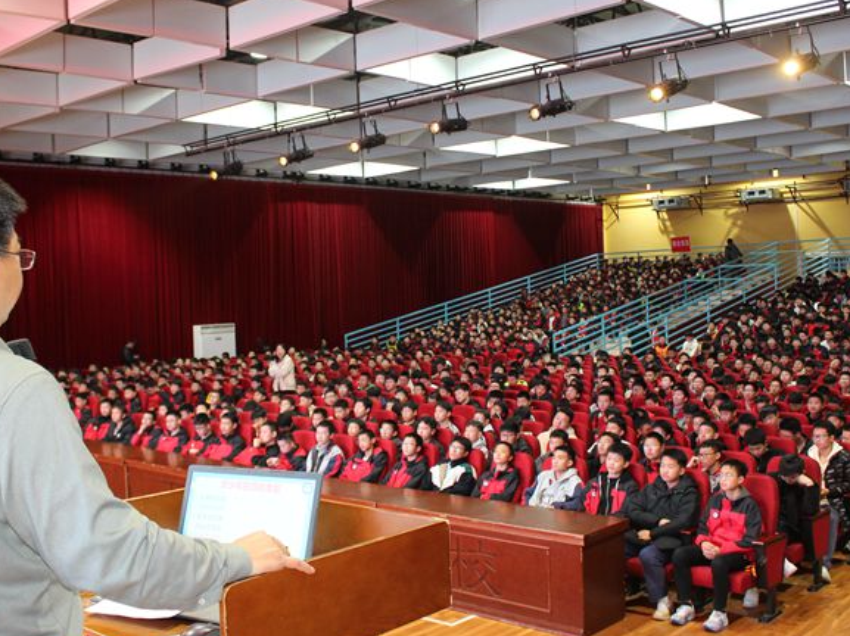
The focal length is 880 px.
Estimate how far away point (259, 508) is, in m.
2.020
